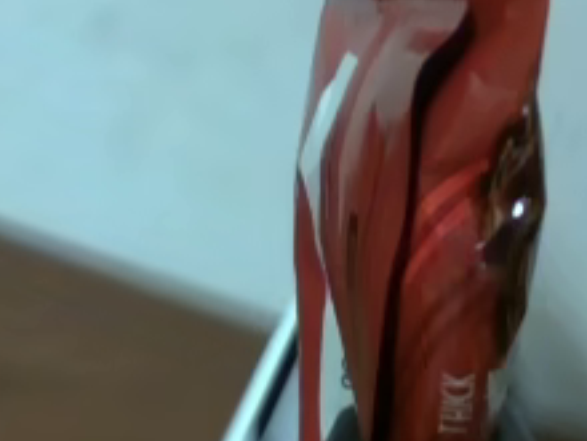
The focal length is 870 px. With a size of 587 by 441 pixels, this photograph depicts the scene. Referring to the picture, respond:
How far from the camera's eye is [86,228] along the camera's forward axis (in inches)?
19.09

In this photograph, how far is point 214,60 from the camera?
1.240 ft

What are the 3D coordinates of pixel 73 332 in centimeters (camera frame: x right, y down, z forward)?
(-10.7, 5.5, 45.6)

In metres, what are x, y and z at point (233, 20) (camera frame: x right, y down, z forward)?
(-0.024, -0.083, 0.361)

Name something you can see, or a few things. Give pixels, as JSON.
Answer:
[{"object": "red snack wrapper", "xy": [436, 142]}]

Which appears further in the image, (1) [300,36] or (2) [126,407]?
(2) [126,407]

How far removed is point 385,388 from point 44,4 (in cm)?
35.6

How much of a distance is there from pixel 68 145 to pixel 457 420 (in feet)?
1.30

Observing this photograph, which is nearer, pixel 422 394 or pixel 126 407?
pixel 422 394

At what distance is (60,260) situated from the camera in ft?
1.62

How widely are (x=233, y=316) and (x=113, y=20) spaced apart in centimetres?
16.5

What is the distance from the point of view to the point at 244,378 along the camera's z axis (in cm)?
43.8

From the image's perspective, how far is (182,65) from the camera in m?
0.39

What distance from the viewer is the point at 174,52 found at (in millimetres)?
384

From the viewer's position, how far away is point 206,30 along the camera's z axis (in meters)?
0.37

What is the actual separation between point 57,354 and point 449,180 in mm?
392

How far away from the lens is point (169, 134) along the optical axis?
416mm
